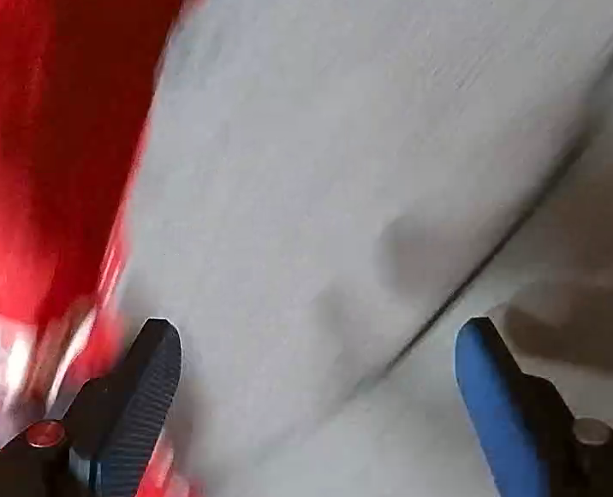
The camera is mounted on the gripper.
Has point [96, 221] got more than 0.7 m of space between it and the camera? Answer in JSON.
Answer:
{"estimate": false}
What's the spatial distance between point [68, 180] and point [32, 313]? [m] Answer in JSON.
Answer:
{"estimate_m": 0.217}
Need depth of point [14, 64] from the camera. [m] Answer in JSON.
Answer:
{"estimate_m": 0.223}
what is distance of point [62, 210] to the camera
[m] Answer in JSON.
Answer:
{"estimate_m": 0.354}
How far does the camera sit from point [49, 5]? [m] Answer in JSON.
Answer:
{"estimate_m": 0.202}
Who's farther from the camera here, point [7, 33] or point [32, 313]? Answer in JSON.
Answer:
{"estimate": "point [32, 313]"}
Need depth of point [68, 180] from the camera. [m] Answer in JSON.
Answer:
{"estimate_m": 0.329}
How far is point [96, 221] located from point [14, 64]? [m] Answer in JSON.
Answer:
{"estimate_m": 0.176}
